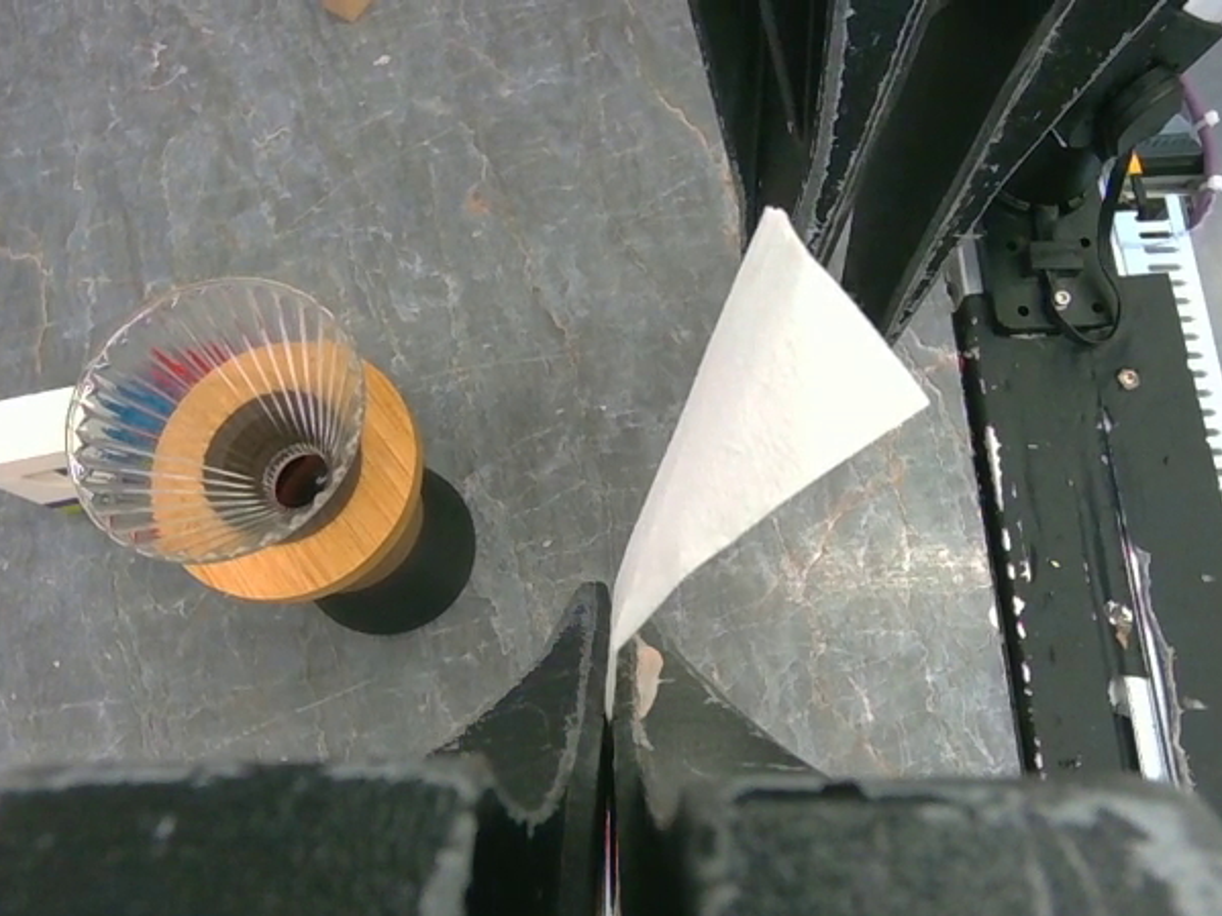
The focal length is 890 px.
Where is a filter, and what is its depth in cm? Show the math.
Position in the image: (217, 406)
Opposite edges: (174, 293), (258, 547)
Span in the image = sqrt((258 - 174)^2 + (547 - 293)^2) = 268 px
True span ≈ 9.0 cm
Depth = focal length * true span / span in the image = 890 * 9.0 / 268 = 29.9 cm
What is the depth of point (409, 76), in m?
0.550
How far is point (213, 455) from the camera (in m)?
0.322
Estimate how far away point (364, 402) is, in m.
0.275
